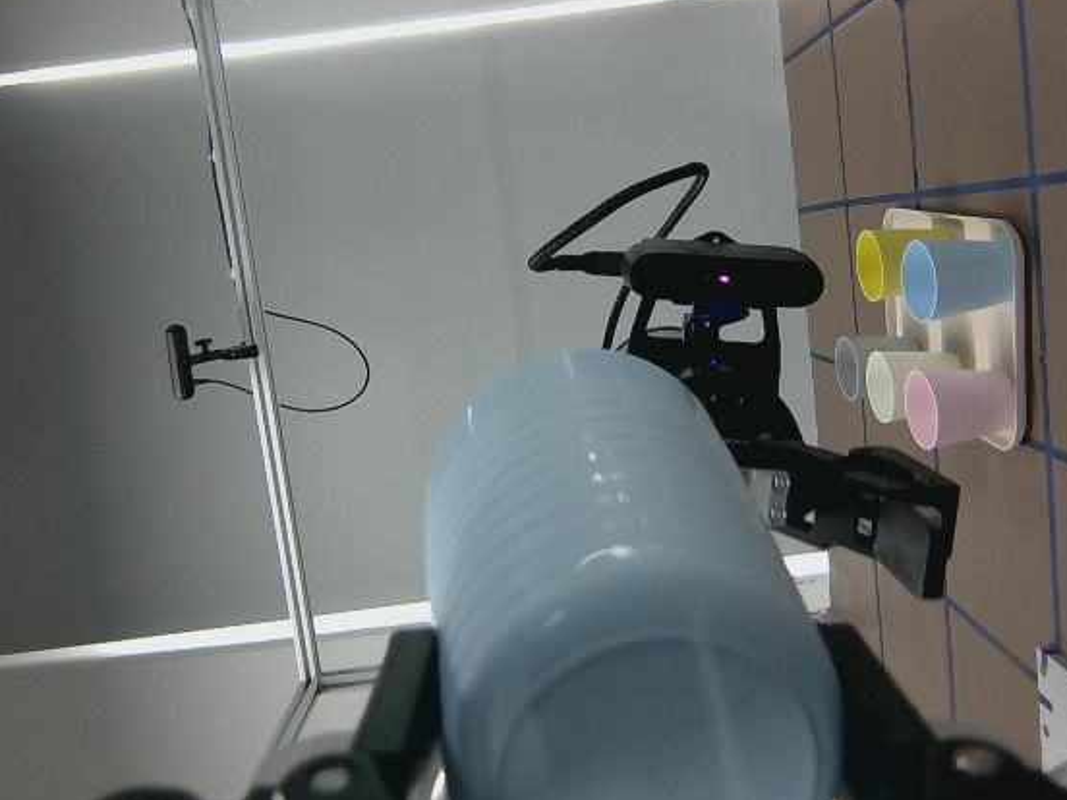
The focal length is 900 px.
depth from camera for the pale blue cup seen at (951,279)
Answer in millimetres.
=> In this image, the depth of the pale blue cup seen at (951,279) is roughly 798 mm.
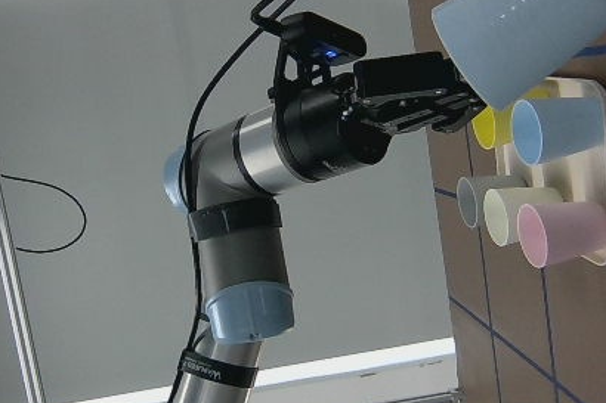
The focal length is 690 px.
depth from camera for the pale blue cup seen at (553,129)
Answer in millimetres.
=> In this image, the depth of the pale blue cup seen at (553,129) is roughly 747 mm.
